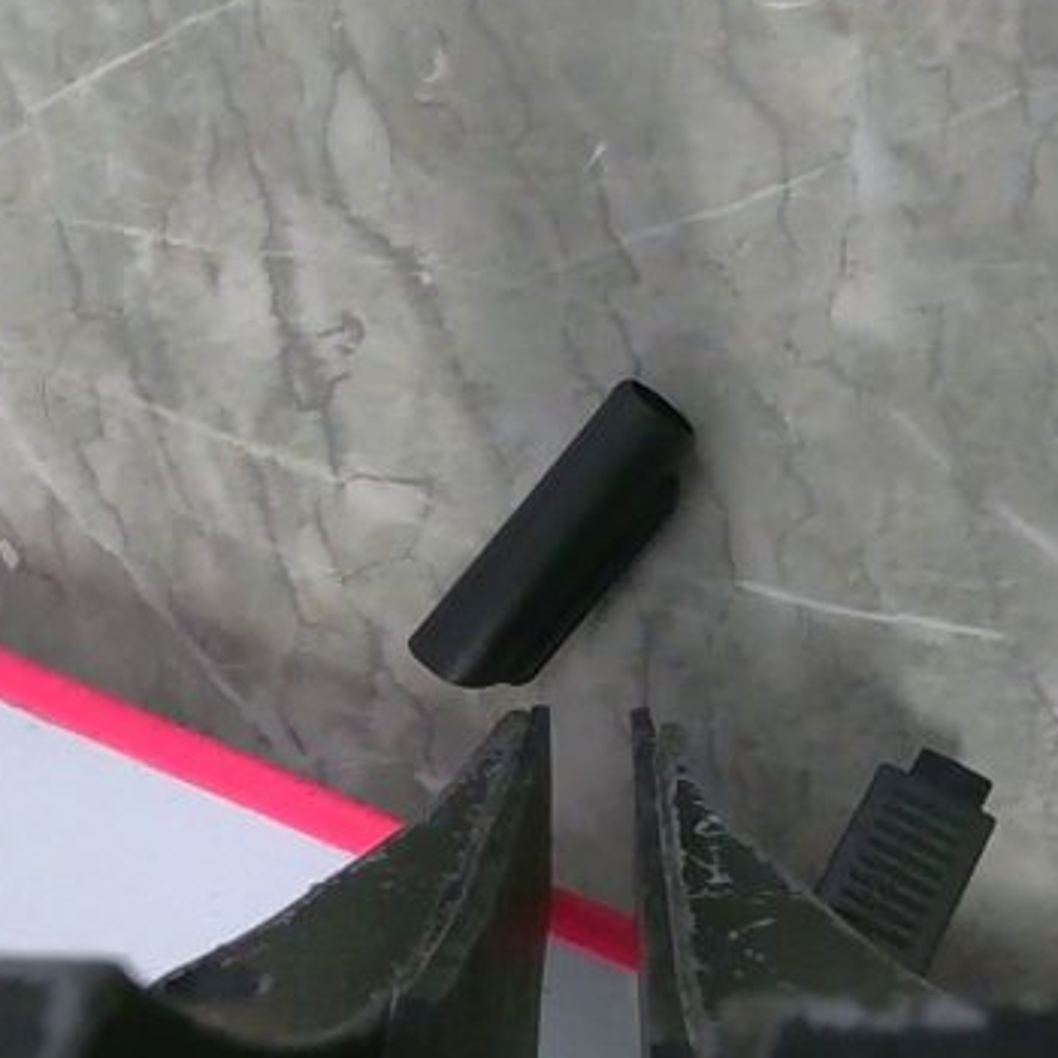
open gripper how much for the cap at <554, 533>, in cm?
1.5 cm
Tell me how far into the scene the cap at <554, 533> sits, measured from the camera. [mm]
150 mm
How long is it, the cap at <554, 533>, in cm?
4.2 cm
